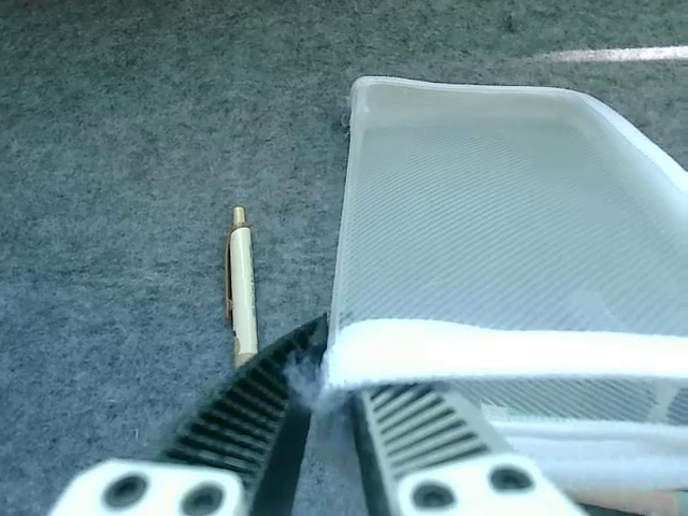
Q: Calculate the distance from the point at (76,104) to the pouch at (485,215). Measure in centimetres. Just the number.
A: 24.0
Q: So how far is the point at (366,180) from the point at (241,396)? Measure in centimetres. Just the number.
A: 16.9
Q: Which one is deeper in the image, the pouch at (485,215) or the point at (241,396)?
A: pouch at (485,215)
Q: Tell me the distance from the viewpoint to the point at (366,180). Measure in centimetres. Just the number.
A: 25.0
Q: farther from camera: the point at (477,206) than the point at (76,104)? Reply YES or NO.
A: NO
Q: Can you tell how far the point at (590,274) is from the camera? Measure in centimetres. Just the number.
A: 22.2
